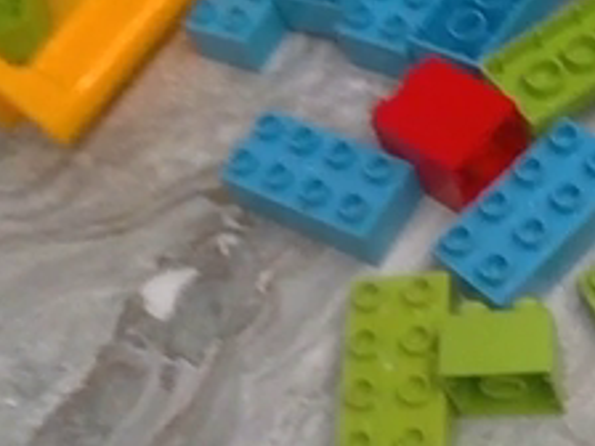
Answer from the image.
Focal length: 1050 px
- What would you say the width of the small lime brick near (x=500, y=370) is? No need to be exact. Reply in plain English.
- Somewhere near 3 cm.
